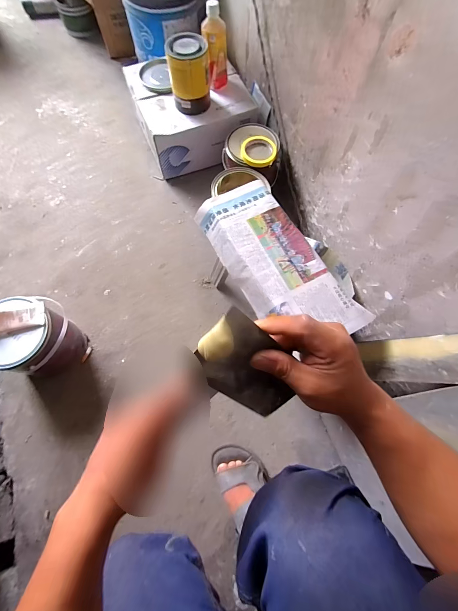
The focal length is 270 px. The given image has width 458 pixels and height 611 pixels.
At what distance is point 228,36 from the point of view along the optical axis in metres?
0.919

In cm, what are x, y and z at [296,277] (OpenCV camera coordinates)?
(13.7, -5.6, 55.3)

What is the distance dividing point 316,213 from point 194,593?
838 mm

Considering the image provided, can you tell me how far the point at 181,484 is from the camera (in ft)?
2.128

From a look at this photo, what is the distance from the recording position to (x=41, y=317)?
59.8 centimetres

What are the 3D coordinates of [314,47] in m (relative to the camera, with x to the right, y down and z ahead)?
(0.183, -0.549, 0.587)

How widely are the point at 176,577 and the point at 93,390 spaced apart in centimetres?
45.2

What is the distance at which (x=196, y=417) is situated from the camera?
0.696 meters

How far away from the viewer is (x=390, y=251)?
58.0 cm

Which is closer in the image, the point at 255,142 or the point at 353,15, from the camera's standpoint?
the point at 353,15

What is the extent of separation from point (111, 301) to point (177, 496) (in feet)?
1.738

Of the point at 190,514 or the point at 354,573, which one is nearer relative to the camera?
the point at 354,573

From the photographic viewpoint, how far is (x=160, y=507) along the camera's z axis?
24.59 inches

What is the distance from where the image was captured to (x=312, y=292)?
21.40 inches

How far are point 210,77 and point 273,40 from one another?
0.678 feet

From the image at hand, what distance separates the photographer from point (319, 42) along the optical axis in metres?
0.568

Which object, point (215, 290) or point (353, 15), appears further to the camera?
point (215, 290)

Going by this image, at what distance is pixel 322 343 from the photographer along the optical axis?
0.729ft

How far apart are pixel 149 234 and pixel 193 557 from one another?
0.790m

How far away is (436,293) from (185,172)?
0.802 metres

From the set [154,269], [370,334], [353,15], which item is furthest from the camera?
[154,269]

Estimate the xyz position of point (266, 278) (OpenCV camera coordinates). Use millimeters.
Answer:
(74, -54, 544)

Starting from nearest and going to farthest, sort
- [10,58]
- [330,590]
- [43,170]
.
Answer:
[330,590], [43,170], [10,58]
